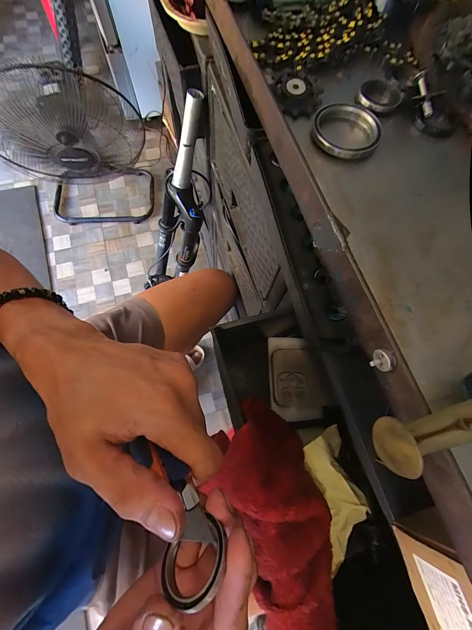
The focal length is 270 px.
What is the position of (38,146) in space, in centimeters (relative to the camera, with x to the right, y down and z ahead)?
(-63.2, -53.8, 86.9)

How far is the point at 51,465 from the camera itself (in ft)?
0.875

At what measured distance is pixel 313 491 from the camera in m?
0.261

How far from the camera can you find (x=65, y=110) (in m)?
0.812

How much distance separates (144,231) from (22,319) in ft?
3.541

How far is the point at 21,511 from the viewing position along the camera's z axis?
229 millimetres

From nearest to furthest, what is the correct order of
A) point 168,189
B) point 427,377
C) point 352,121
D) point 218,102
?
1. point 427,377
2. point 352,121
3. point 218,102
4. point 168,189

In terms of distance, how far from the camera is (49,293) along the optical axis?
24.7 centimetres

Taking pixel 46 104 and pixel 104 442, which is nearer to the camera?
pixel 104 442

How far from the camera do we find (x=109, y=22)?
1026 mm

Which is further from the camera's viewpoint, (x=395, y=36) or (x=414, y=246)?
(x=395, y=36)

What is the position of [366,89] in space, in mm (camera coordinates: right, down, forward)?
(105, -182, 219)

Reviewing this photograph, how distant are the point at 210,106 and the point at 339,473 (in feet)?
1.867

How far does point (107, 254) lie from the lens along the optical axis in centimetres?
116.7

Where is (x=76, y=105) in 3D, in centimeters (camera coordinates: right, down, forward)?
(-46.3, -60.5, 78.8)

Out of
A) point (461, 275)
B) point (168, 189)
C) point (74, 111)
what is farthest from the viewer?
point (74, 111)

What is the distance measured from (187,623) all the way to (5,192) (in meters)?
1.615

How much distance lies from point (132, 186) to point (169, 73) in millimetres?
906

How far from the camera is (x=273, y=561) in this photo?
226 millimetres

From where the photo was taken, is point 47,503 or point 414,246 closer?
point 414,246

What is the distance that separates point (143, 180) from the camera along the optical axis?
1308 millimetres

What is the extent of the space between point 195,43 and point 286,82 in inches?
14.66

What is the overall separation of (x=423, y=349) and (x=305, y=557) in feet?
0.680
